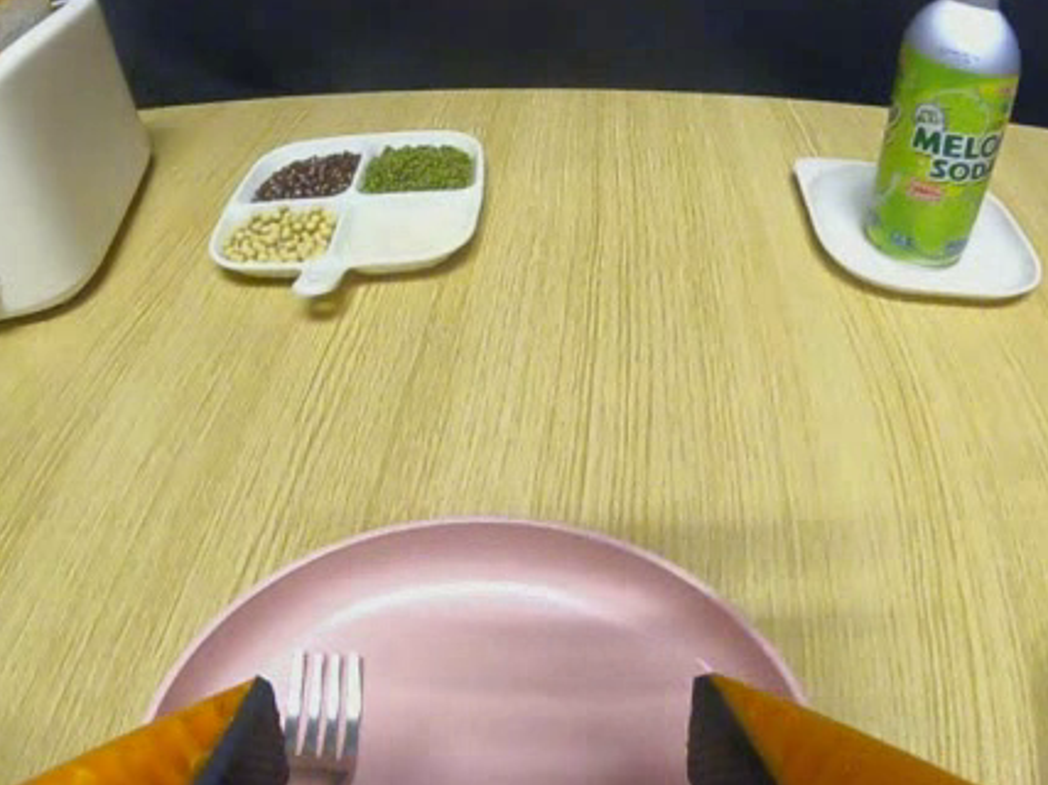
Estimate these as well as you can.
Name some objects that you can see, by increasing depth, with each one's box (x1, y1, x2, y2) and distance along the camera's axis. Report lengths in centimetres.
- white divided dish: [793, 157, 1041, 302]; 39.6 cm
- white divided dish: [209, 130, 486, 299]; 44.4 cm

